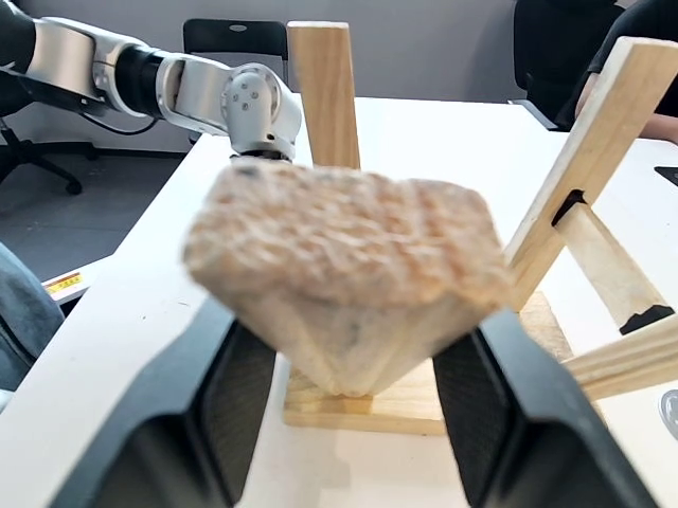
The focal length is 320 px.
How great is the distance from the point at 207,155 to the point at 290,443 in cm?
45.2

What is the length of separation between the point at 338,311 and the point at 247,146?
250 mm

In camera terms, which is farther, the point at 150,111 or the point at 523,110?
the point at 523,110

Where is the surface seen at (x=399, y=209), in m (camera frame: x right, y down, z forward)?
(0.011, -0.012, 0.061)

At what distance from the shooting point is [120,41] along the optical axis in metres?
0.263

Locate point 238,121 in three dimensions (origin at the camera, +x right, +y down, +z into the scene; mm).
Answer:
(-87, -122, 264)

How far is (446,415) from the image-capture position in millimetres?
84

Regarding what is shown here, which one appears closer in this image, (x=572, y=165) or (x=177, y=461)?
(x=177, y=461)

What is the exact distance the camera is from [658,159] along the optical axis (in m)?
0.600

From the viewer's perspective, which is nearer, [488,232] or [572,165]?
[488,232]

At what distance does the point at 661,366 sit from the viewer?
4.33 inches

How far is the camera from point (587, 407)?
0.173 ft

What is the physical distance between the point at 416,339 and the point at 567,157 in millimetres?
171

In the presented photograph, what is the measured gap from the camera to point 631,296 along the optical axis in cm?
14.2

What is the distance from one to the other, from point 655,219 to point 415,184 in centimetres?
58.4

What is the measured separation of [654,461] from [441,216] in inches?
12.31

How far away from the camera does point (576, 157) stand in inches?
6.82

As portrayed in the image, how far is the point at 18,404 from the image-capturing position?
239 mm

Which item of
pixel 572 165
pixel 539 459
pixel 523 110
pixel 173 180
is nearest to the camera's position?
pixel 539 459

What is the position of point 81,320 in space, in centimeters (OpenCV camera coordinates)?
(-24.1, 4.7, 29.4)

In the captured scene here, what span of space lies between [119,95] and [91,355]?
0.732 ft

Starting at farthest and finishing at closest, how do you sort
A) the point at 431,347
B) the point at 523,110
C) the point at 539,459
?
the point at 523,110 → the point at 431,347 → the point at 539,459

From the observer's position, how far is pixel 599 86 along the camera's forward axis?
6.26 inches
